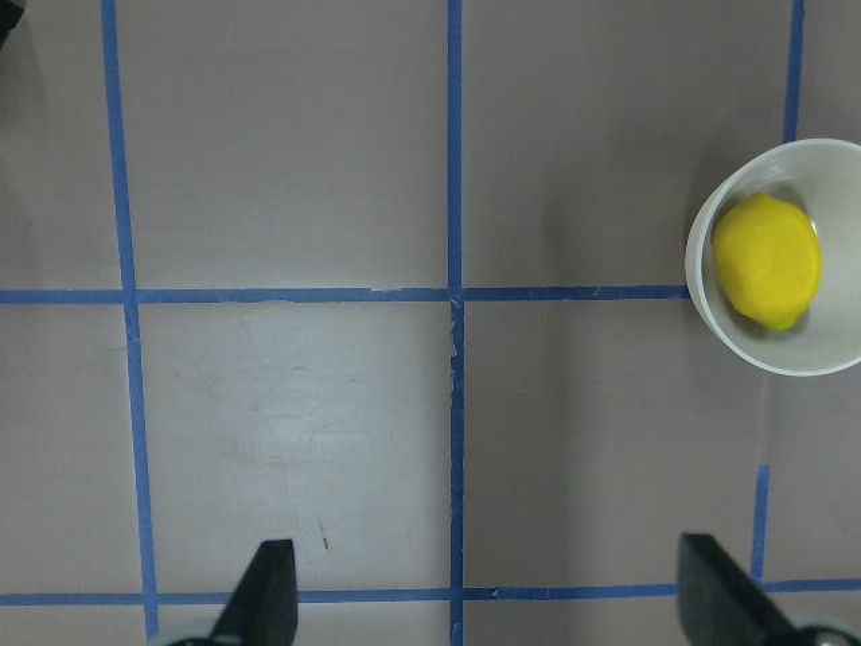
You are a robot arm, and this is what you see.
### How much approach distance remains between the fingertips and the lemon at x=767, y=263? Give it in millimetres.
259 mm

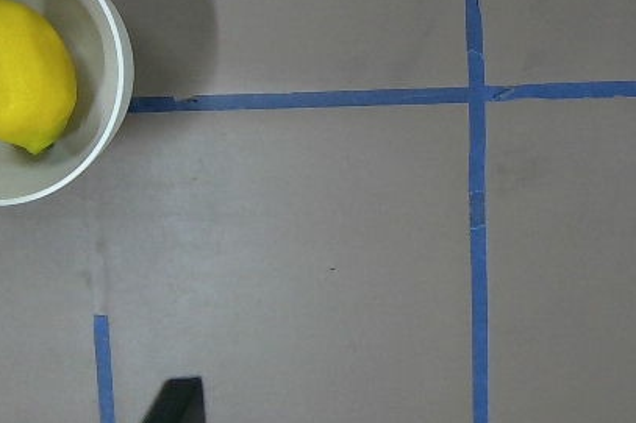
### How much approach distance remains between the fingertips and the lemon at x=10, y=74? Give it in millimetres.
253 mm

